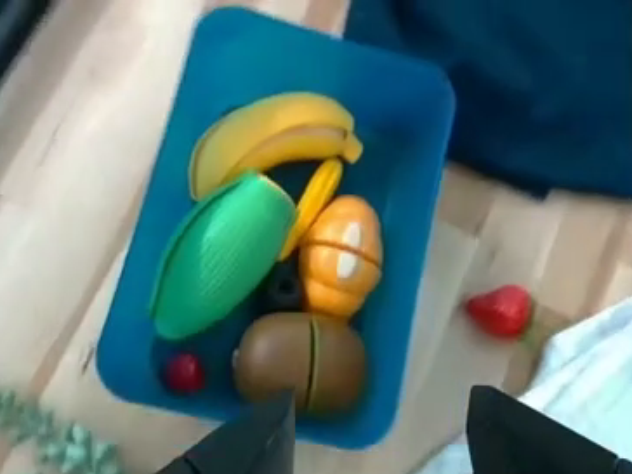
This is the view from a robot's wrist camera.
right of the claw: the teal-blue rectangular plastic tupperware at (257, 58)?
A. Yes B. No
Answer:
B
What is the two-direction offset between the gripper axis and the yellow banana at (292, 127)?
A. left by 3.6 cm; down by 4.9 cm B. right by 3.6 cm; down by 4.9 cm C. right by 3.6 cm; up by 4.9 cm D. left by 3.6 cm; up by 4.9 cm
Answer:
D
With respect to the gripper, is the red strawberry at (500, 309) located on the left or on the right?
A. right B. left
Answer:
A
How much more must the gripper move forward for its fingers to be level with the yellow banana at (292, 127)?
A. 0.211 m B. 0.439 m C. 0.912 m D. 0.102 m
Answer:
A
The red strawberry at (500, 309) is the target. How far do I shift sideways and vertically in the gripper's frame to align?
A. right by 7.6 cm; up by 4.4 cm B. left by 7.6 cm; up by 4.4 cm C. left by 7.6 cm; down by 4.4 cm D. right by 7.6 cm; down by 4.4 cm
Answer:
D
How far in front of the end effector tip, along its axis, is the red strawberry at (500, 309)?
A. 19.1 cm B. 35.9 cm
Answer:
A
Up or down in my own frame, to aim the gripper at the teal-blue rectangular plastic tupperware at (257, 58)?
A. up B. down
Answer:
A
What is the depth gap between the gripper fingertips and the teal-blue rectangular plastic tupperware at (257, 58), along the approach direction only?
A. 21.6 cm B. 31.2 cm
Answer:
A
